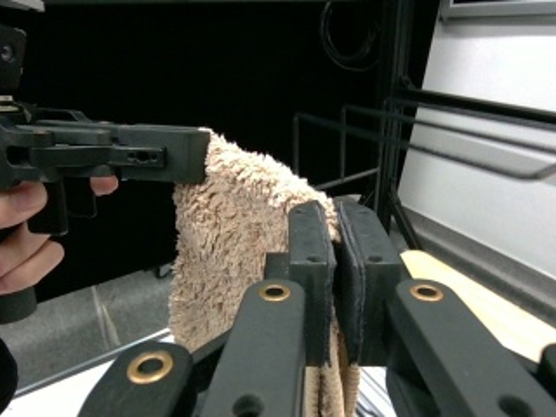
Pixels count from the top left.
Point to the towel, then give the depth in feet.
[231, 235], 0.6ft
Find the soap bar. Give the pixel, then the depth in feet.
not in view
